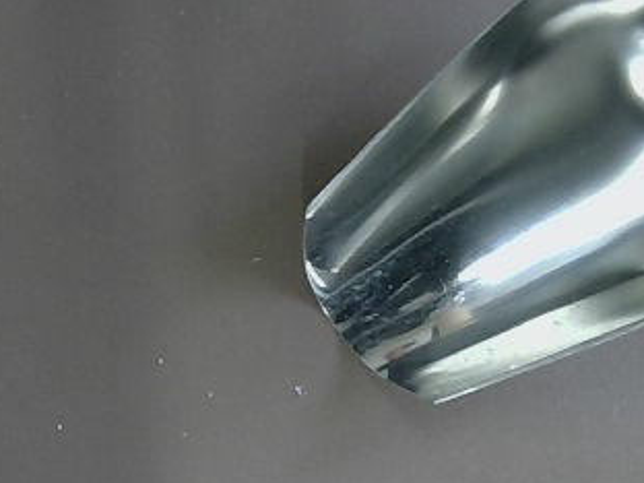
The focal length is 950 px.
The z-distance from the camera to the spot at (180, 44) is 30 cm.
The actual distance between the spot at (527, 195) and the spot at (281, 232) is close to 8 cm.
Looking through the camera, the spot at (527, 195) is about 28 cm away.
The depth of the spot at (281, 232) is 30 cm.
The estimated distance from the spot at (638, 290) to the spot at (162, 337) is 15 cm.
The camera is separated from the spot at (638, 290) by 28 cm.
